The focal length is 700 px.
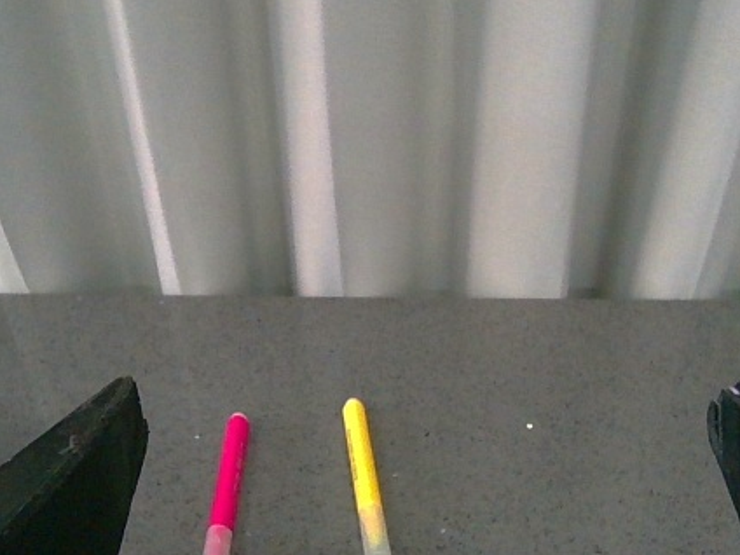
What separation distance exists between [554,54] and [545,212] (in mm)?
136

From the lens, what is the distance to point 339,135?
55.5 centimetres

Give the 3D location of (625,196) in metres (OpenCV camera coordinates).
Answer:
(0.234, -0.075, 0.636)

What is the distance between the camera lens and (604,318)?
61.0 centimetres

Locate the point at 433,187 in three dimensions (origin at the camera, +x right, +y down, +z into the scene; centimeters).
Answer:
(5.8, -8.2, 63.3)

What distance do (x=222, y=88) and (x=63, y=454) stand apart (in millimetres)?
536

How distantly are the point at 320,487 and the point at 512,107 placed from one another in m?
0.322

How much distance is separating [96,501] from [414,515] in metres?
0.375

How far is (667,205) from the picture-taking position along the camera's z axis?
596mm

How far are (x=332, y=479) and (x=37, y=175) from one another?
1.257 feet

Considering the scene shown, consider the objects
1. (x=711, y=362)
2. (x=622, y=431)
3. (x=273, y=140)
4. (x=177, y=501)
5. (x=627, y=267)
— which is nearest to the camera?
(x=177, y=501)

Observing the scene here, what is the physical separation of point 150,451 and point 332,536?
5.83 inches

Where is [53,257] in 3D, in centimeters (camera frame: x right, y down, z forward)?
(-30.3, -1.9, 65.7)

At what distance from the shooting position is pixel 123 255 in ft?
2.272

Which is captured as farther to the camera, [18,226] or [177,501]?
[18,226]

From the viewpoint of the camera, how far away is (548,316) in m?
0.614

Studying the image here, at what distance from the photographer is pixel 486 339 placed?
58.8 cm

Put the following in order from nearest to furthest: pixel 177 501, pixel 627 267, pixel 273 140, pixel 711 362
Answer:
pixel 177 501
pixel 711 362
pixel 273 140
pixel 627 267

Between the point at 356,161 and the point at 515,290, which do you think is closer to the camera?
the point at 356,161

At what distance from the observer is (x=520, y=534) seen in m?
0.423

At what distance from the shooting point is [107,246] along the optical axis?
0.691m

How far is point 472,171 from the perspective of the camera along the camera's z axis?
23.82 inches

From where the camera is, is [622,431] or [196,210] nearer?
[622,431]
